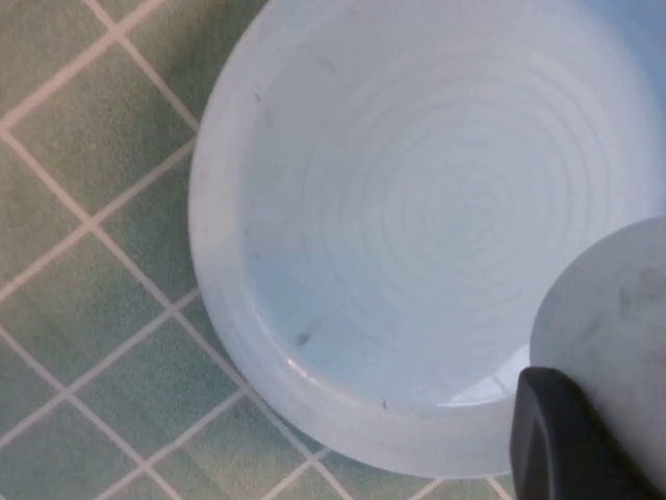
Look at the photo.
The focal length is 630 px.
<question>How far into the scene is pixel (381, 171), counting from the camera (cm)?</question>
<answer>22.2</answer>
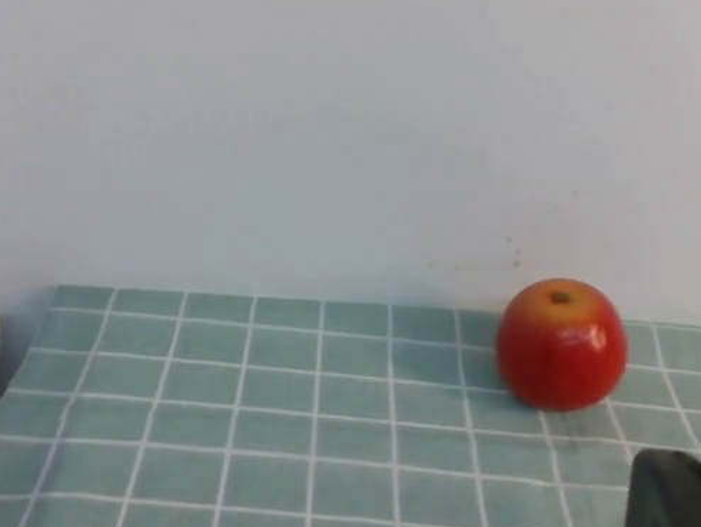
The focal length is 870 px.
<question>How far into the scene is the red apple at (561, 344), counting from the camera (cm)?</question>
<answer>50.3</answer>
